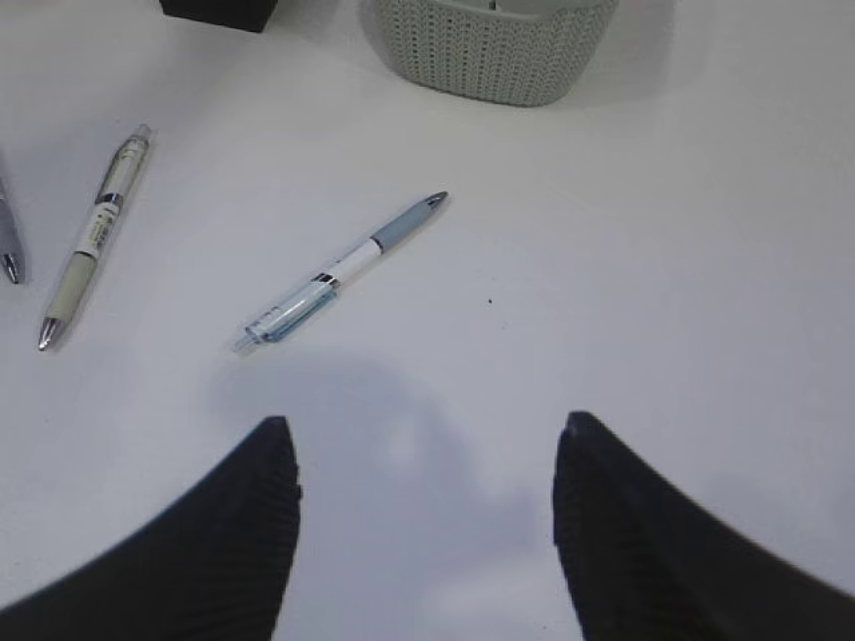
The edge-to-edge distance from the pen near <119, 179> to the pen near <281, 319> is 8cm.
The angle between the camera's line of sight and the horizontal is 63 deg.
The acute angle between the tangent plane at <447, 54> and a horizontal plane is 79 deg.
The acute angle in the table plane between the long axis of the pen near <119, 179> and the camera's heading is 3 deg.
